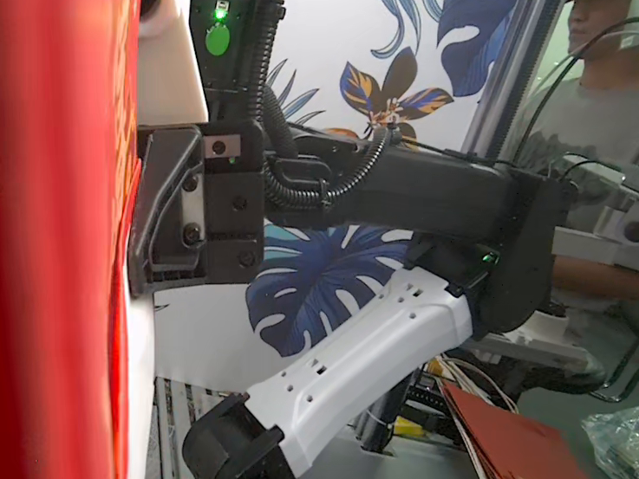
[request] Range to the spot at pixel column 477, row 107? Round it. Use a full sentence.
[reply] The spot at pixel column 477, row 107 has a depth from the camera of 79 centimeters.
[request] How far from the camera would you say the spot at pixel column 228, row 359 is? Round it. Use a full sentence.
[reply] From the lens, the spot at pixel column 228, row 359 is about 81 centimeters away.
[request] How far into the scene is the spot at pixel column 554, row 190, counting from the camera? Round it. Use a full sentence.
[reply] Looking through the camera, the spot at pixel column 554, row 190 is about 54 centimeters away.
[request] The spot at pixel column 406, row 100 is how far from the spot at pixel column 477, row 107? Round it. Use a full sentence.
[reply] A straight line from the spot at pixel column 477, row 107 to the spot at pixel column 406, row 100 would be 8 centimeters long.
[request] How far away from the viewer does the spot at pixel column 406, row 100 sit? Round it. Use a full sentence.
[reply] The z-distance from the camera to the spot at pixel column 406, row 100 is 76 centimeters.
[request] Distance of the spot at pixel column 215, row 272 from the lens? Round it. Use a full sentence.
[reply] The spot at pixel column 215, row 272 appears at a camera distance of 27 centimeters.
[request] How far would I have to move to get from the spot at pixel column 440, row 281 to the spot at pixel column 228, row 359 in a straight line? Round it. Use a full sentence.
[reply] The segment joining the spot at pixel column 440, row 281 and the spot at pixel column 228, row 359 has a length of 38 centimeters.
